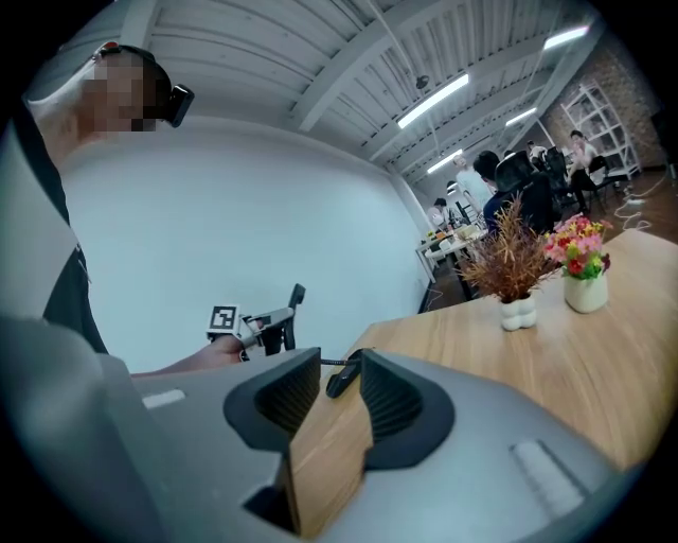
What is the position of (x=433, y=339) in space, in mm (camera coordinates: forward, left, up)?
(434, -290, -215)

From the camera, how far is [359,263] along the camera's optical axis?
1.507 meters

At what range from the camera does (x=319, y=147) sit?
173.8 centimetres

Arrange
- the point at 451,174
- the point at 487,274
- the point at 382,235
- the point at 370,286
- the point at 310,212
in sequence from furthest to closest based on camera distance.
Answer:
the point at 451,174 → the point at 382,235 → the point at 370,286 → the point at 310,212 → the point at 487,274

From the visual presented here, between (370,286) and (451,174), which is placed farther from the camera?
(451,174)

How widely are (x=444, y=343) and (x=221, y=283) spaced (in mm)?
967

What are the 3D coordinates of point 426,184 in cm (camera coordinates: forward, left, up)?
(458.8, -286.5, 289.5)

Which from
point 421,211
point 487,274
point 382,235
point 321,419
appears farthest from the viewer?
point 421,211

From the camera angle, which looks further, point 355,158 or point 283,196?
point 355,158

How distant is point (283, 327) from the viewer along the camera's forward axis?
1.164ft

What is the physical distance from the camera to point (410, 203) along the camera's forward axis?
3536 millimetres

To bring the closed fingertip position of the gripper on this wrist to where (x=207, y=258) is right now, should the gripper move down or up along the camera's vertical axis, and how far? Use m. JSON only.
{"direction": "up", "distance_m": 0.118}

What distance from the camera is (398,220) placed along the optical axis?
9.018 ft

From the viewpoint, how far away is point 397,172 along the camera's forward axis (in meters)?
3.611

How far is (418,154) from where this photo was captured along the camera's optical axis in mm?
3238

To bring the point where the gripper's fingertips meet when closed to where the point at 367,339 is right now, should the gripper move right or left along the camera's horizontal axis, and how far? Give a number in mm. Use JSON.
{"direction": "right", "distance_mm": 125}

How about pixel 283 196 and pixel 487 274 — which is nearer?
pixel 487 274

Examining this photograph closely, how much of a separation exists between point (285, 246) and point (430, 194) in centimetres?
544.7

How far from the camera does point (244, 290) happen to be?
2.532ft

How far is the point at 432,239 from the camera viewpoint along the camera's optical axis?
271.6 centimetres

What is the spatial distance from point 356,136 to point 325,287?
2720 millimetres

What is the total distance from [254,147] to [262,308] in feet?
4.506

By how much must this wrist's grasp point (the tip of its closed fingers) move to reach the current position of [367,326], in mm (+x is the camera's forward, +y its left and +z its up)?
(1177, -228, -408)

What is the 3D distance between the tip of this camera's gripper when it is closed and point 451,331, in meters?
0.484

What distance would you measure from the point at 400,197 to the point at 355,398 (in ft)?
13.354

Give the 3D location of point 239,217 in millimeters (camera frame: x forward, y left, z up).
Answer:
(877, 626, 329)

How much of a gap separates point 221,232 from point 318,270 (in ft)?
2.205
